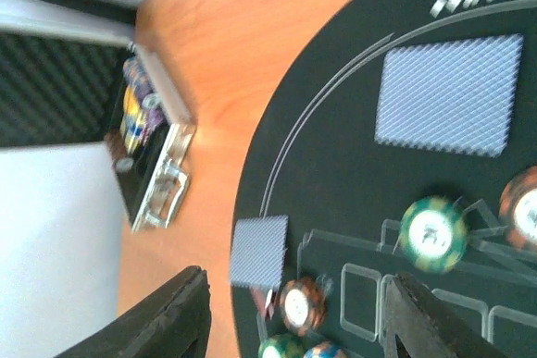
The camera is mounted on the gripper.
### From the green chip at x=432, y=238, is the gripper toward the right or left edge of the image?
left

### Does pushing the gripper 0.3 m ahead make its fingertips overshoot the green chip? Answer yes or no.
Yes.

